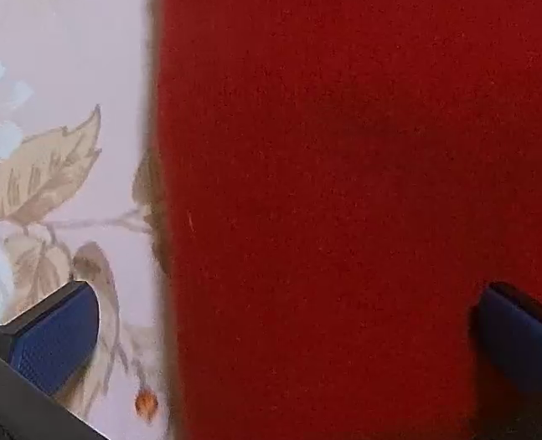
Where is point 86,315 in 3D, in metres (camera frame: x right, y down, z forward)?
(-0.041, 0.022, 0.134)

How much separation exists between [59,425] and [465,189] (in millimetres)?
115

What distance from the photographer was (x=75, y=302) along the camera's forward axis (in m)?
0.128

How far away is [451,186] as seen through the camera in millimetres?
152

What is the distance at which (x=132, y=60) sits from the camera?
20.2 cm

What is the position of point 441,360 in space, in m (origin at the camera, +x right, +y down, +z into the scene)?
(0.038, 0.032, 0.135)

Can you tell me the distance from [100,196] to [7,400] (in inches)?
3.92

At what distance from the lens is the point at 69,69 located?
0.194 meters

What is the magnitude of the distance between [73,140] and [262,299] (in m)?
0.083

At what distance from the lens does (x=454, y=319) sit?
139 millimetres

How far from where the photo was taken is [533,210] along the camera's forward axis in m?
0.154

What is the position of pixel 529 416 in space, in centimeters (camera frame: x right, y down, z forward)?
(3.3, 2.7, 7.5)

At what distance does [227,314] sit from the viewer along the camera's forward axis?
132mm

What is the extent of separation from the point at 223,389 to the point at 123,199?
69 mm

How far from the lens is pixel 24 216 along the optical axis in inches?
6.40

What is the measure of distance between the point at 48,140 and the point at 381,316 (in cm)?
10.9

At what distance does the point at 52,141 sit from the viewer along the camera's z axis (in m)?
0.178
